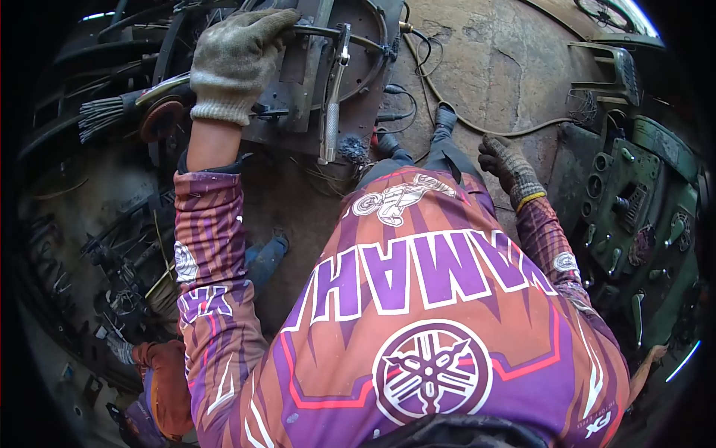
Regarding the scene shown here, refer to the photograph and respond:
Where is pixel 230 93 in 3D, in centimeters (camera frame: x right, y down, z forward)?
(-12.6, -13.1, 16.3)

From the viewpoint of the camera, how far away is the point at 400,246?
229mm

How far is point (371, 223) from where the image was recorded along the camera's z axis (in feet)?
0.828

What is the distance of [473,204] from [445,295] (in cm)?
14.7

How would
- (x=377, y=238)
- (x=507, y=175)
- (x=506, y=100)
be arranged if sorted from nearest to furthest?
(x=377, y=238)
(x=507, y=175)
(x=506, y=100)

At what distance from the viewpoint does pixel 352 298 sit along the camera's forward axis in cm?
19.8

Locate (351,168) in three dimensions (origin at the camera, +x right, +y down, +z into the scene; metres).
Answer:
(-0.067, -0.352, 1.268)

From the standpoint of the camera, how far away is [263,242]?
144.9cm

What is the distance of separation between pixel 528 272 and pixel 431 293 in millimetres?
113

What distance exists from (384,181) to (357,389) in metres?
0.255

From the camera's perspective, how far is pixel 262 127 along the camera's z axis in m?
0.354

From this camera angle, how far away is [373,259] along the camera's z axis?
227mm

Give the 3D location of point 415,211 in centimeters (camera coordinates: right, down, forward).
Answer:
(5.6, -2.2, 24.5)

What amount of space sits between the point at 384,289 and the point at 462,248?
0.287 ft

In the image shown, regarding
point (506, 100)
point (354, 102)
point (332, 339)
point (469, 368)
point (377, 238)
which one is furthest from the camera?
point (506, 100)

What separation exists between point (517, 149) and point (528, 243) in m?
0.193

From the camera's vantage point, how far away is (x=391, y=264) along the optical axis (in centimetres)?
21.9

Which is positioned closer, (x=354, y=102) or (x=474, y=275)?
(x=474, y=275)

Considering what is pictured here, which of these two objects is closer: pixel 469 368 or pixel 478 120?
pixel 469 368

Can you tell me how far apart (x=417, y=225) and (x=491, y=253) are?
0.272ft

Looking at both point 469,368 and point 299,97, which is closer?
point 469,368

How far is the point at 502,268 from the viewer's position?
0.605 feet

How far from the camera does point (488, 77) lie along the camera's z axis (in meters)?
0.868
